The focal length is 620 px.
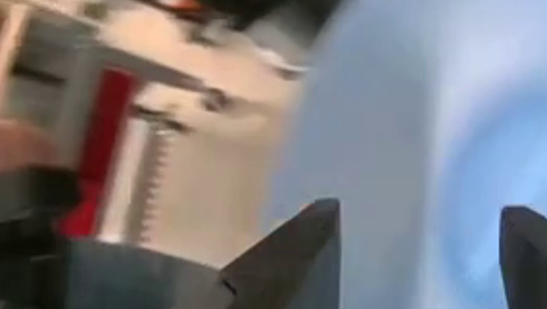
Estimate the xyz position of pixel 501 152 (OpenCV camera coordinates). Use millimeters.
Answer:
(100, -1, 262)

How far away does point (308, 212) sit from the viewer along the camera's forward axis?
101 mm

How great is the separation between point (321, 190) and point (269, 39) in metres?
0.33

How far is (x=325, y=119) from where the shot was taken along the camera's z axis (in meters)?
0.28

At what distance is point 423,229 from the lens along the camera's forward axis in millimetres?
289

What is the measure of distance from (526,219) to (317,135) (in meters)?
0.19

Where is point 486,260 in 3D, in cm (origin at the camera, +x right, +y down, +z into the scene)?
(9.0, 4.5, 25.5)

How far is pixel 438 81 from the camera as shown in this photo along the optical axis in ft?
0.92

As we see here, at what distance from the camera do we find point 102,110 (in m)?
2.87

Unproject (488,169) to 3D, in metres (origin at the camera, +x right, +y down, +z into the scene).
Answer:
(0.096, 0.007, 0.267)

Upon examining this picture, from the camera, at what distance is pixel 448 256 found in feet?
0.90

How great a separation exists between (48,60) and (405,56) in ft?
9.31

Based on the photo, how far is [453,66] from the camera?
0.27 m

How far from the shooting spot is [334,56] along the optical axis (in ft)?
0.88

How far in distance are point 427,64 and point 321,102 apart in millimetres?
51

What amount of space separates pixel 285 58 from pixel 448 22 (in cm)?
34.9

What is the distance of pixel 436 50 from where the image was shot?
0.878ft
